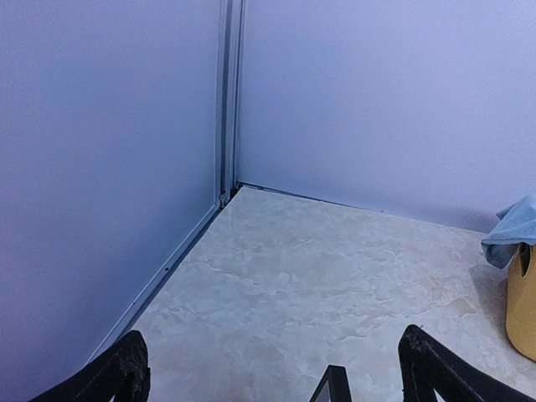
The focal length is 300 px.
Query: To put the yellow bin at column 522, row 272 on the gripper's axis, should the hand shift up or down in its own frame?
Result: down
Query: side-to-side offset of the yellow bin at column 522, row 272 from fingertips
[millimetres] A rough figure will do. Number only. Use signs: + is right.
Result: 279
